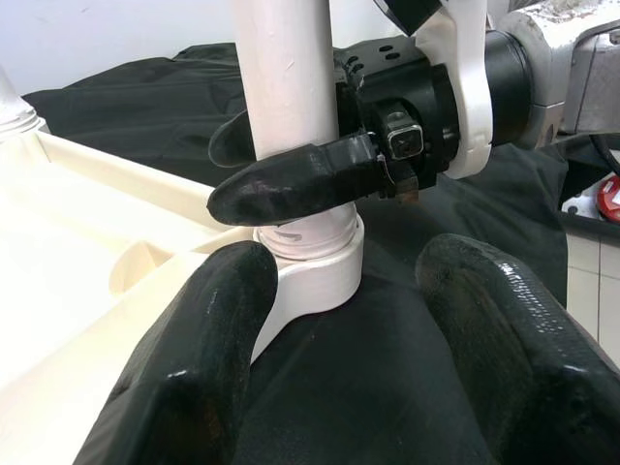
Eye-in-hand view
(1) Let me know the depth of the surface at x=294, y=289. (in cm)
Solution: 18.6 cm
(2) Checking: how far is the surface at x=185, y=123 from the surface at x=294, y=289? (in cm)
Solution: 25.6 cm
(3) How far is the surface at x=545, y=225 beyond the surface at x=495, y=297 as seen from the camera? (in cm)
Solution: 17.4 cm
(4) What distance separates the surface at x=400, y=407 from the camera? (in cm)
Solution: 15.8 cm
